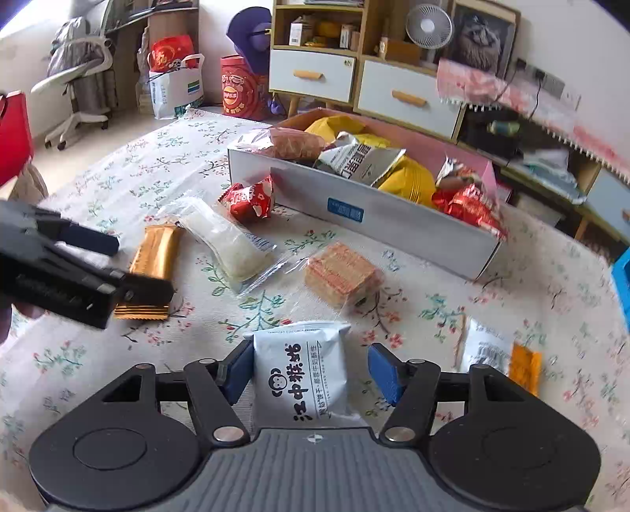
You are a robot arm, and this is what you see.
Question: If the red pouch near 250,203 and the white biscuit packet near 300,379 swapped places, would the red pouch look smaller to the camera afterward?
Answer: no

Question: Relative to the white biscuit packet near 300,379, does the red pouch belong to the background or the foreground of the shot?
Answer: the background

